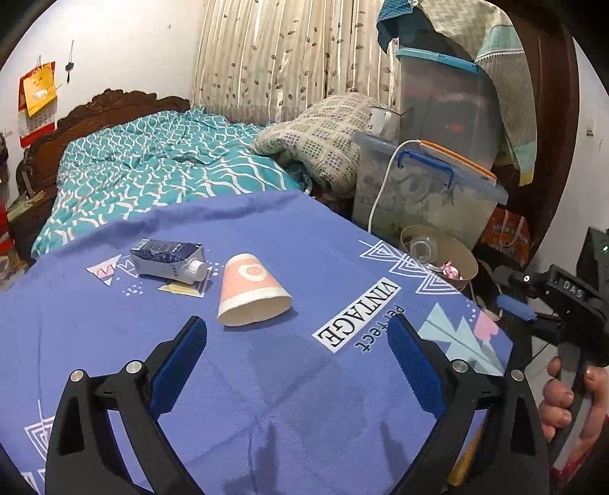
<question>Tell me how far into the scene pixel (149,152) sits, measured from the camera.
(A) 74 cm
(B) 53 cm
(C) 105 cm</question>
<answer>(C) 105 cm</answer>
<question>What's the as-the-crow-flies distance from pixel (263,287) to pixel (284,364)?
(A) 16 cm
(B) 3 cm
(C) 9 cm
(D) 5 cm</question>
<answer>(C) 9 cm</answer>
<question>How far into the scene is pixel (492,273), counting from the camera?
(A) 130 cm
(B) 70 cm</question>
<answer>(B) 70 cm</answer>
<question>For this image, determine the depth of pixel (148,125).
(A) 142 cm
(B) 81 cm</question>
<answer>(A) 142 cm</answer>
